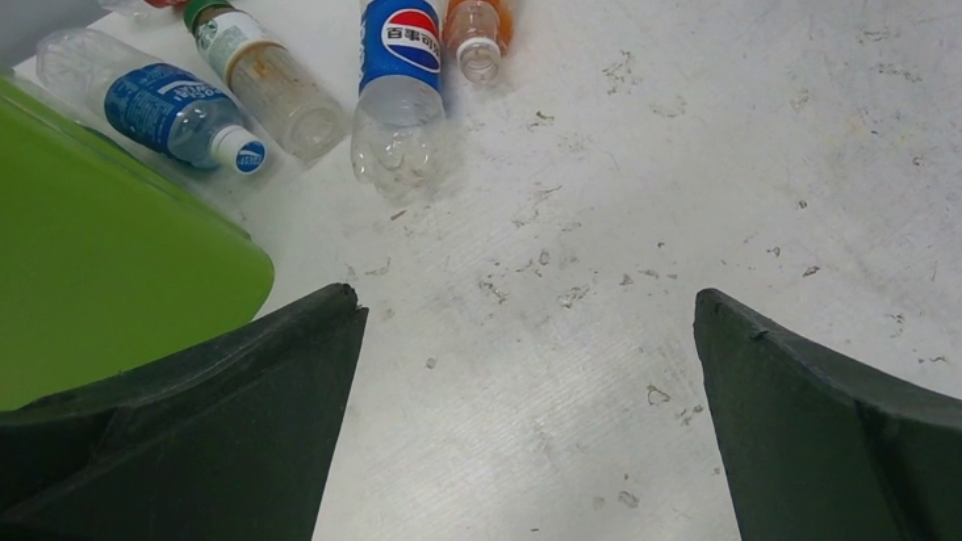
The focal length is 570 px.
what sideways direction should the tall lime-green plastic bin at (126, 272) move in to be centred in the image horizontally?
Right.

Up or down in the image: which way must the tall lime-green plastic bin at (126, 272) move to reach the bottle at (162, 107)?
Up.

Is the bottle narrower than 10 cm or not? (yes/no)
Yes.

